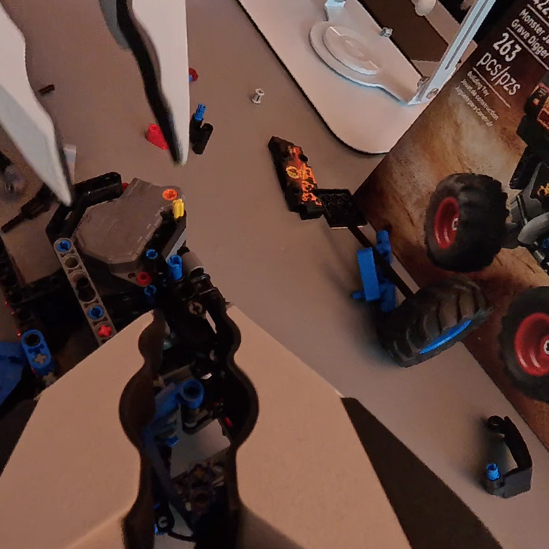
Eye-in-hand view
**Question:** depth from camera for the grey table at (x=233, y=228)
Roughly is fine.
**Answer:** Depth: 28 centimeters.

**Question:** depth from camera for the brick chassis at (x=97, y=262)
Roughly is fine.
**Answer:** Depth: 16 centimeters.

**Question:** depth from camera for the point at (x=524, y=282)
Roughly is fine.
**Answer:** Depth: 28 centimeters.

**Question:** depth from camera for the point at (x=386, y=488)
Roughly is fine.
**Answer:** Depth: 7 centimeters.

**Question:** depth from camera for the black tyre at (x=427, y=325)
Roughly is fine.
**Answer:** Depth: 24 centimeters.

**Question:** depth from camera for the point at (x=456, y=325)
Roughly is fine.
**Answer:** Depth: 24 centimeters.

